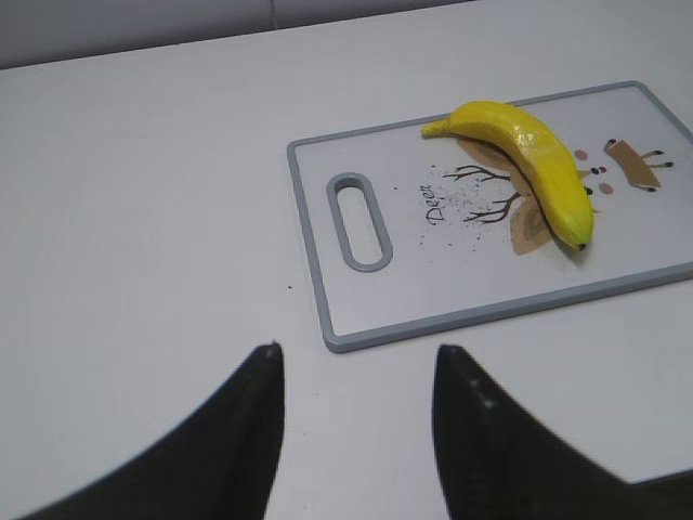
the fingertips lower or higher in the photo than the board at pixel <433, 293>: lower
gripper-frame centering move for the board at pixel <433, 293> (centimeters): right 5.9, down 10.0
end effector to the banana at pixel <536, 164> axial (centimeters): 33.4
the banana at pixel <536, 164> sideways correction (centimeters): right 14.9
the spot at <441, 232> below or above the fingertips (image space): above
